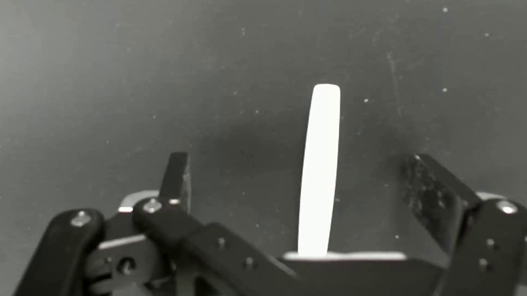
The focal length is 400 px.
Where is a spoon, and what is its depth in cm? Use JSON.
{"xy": [321, 170], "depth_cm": 17.1}
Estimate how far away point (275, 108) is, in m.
0.165
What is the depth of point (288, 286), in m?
0.075
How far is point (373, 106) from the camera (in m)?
0.160
